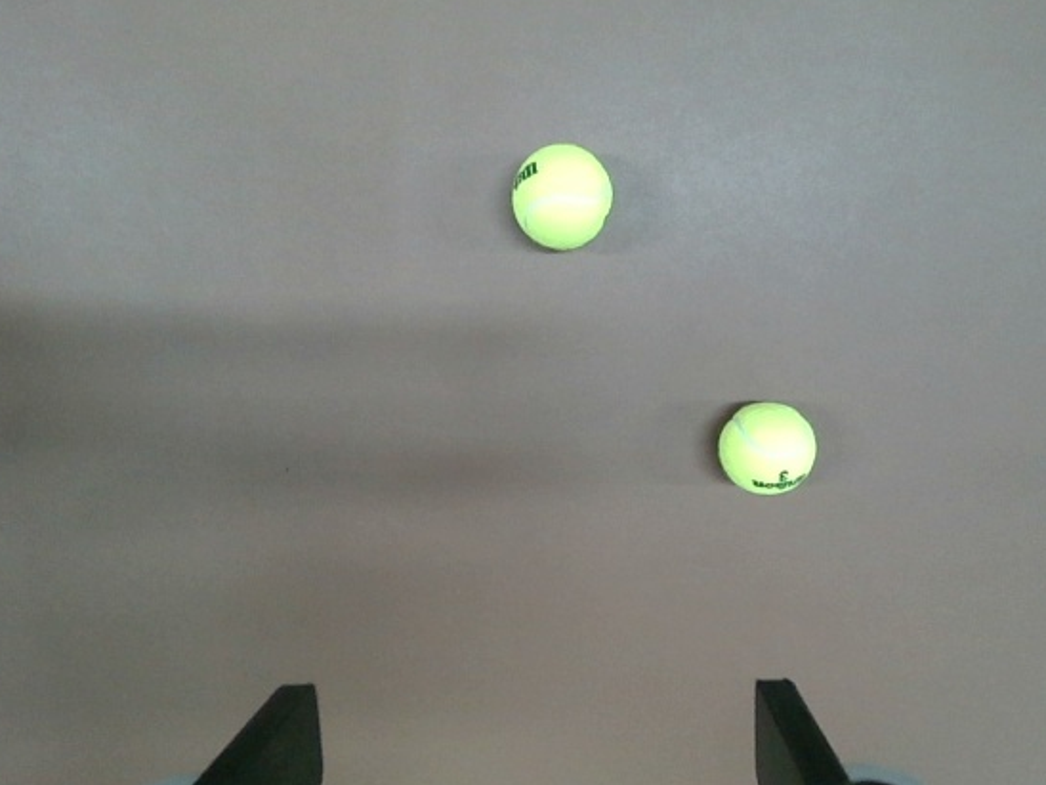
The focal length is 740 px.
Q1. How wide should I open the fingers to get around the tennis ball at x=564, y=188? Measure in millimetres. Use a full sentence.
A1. The tennis ball at x=564, y=188 is approximately 65 mm in width.

